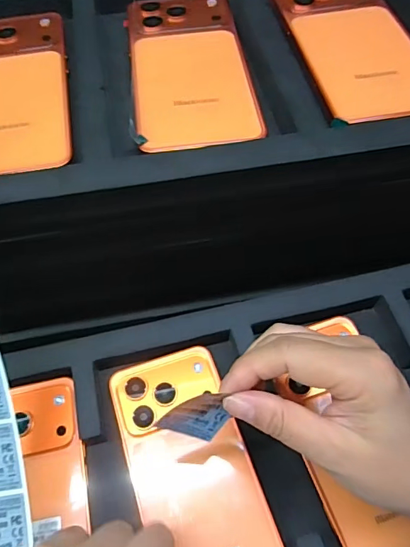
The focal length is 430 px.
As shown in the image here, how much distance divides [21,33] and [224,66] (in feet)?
0.496

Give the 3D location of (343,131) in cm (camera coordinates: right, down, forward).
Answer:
(7.7, -8.0, 24.7)

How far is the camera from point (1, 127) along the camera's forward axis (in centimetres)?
25.1

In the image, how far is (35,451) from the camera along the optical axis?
11.16 inches

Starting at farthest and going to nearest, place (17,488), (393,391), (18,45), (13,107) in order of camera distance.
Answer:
(18,45) > (13,107) > (17,488) > (393,391)

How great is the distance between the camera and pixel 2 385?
0.221 metres

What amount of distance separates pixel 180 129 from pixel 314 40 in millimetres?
122

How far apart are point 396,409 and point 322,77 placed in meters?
0.199

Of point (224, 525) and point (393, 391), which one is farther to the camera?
point (224, 525)

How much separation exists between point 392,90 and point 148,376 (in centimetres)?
24.3

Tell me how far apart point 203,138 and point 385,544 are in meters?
0.259

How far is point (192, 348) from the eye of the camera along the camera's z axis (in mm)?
321

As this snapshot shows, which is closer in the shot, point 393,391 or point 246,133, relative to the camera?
point 393,391

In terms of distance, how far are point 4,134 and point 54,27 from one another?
0.370 ft

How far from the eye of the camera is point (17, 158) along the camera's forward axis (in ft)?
0.766

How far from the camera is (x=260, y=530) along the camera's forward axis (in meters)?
0.267

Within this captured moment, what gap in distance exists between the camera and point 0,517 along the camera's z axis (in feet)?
0.730

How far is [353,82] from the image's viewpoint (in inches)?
10.80

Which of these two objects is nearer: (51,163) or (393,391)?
(393,391)

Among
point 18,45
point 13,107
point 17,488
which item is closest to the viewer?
point 17,488

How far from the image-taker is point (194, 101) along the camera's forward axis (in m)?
0.265

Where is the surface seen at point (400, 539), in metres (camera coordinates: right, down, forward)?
(0.113, 0.154, 0.266)

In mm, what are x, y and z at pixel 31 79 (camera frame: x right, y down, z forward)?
(-116, -129, 275)
